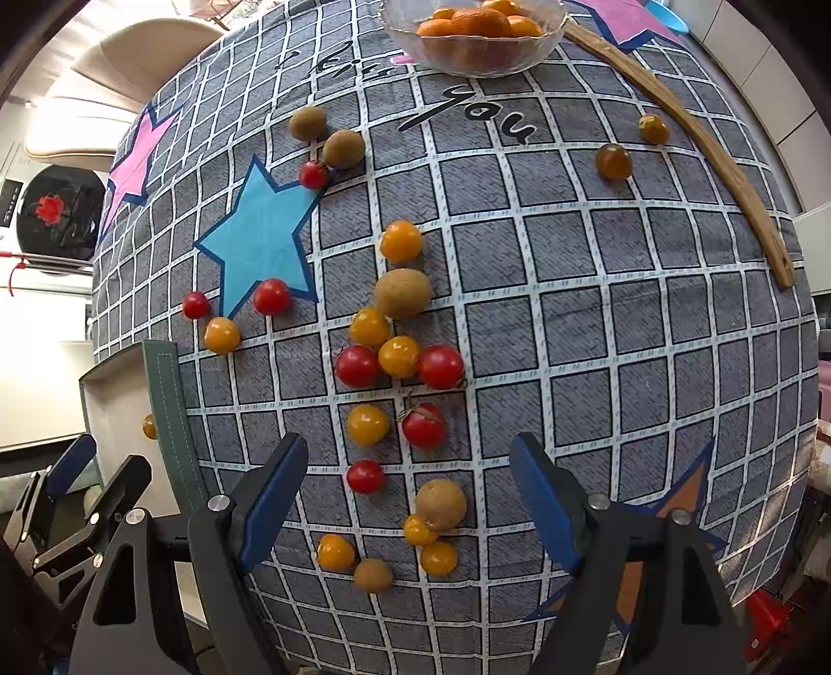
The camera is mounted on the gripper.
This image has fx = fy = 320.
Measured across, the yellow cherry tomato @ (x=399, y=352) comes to 1.9 cm.
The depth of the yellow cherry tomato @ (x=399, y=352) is 15.3 cm.
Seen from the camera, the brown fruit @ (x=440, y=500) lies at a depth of 14.5 cm.
